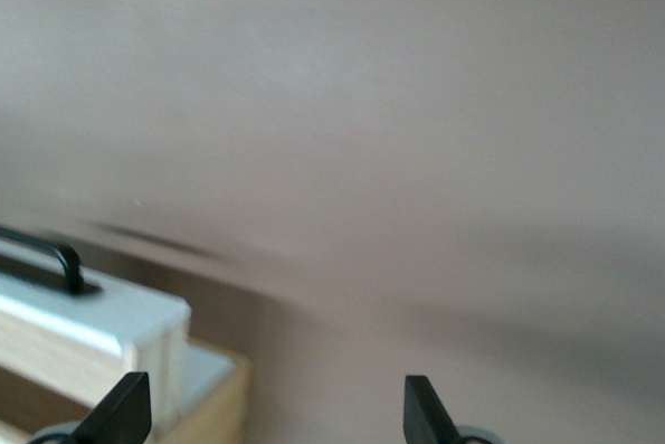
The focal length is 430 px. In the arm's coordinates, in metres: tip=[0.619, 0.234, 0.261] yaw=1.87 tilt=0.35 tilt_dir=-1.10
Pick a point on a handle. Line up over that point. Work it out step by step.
Handle: pixel (63, 252)
Where the gripper would land: (390, 244)
Gap right in the image ≈ -0.224 m
Gap up in the image ≈ 0.013 m
Image right, in the arm's axes = (cos(yaw), sin(yaw)) = (cos(1.87), sin(1.87)) = (-0.295, 0.956)
Image up, in the arm's axes = (-sin(yaw), cos(yaw)) = (-0.956, -0.295)
Move = gap right · image right + gap up · image up = -0.224 · (-0.295, 0.956) + 0.013 · (-0.956, -0.295) = (0.054, -0.218) m
New position = tip + move = (0.619, 0.234) + (0.054, -0.218) = (0.673, 0.016) m
Length of the move = √(0.054² + (-0.218)²) = 0.225 m
Lined up before the move (within 0.02 m)? 0.225 ≥ 0.02, so no
